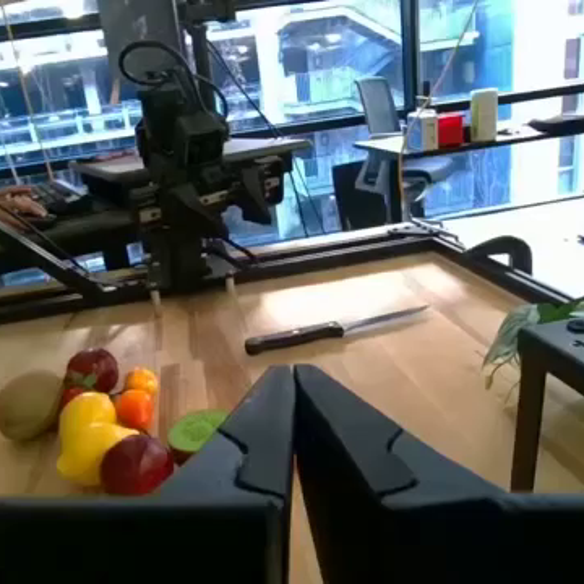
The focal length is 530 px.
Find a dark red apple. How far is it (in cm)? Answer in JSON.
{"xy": [93, 372], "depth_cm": 47.8}
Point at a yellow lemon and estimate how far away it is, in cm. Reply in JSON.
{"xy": [99, 437], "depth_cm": 37.4}
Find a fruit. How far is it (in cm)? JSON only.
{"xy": [138, 461], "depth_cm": 33.7}
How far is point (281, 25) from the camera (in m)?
3.527
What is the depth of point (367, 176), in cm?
344.1
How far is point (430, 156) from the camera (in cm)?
238.3
